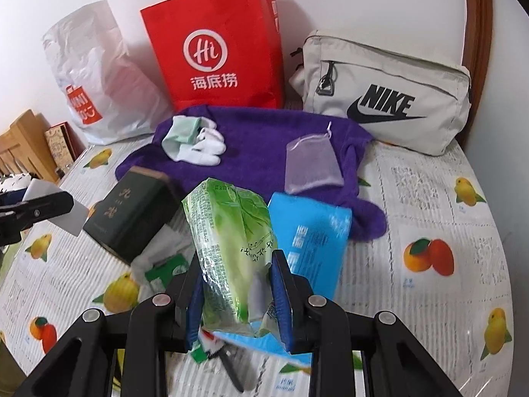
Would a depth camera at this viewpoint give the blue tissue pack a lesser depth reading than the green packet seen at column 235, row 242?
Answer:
No
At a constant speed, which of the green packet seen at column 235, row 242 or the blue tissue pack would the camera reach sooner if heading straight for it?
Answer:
The green packet
